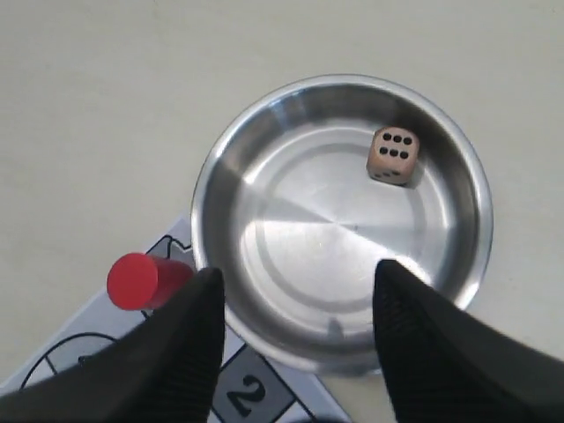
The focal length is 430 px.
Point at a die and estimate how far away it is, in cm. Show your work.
Location: (394, 149)
Endpoints: (386, 182), (400, 128)
Size in the image = sqrt((400 - 386)^2 + (182 - 128)^2) = 56 px
Actual size: about 3.7 cm
Depth = focal length * actual size / size in the image = 430 * 3.7 / 56 = 28.4 cm
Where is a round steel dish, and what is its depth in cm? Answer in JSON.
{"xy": [294, 222], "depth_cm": 30.4}
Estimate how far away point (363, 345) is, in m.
0.264
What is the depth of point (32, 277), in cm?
33.8
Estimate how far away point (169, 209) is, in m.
0.329
